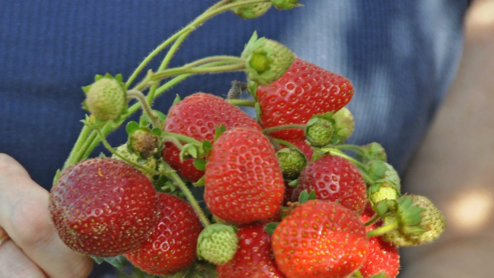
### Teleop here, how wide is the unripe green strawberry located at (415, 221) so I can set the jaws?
~1.7 cm

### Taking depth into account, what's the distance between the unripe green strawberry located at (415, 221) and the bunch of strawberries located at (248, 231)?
~5.2 cm

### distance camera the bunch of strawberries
~30.3 cm

